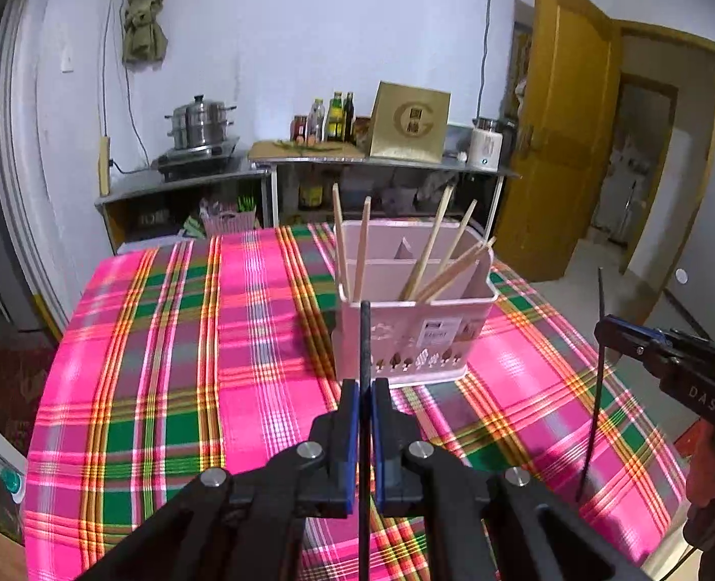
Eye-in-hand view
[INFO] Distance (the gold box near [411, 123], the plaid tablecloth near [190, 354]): 1.11 m
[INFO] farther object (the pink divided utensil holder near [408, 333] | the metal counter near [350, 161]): The metal counter
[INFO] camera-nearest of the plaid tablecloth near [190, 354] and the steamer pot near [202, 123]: The plaid tablecloth
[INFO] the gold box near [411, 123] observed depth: 1.07 m
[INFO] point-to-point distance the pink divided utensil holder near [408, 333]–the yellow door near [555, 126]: 1.63 m
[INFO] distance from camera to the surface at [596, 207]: 2.68 m
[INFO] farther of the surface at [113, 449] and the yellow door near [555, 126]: The yellow door near [555, 126]
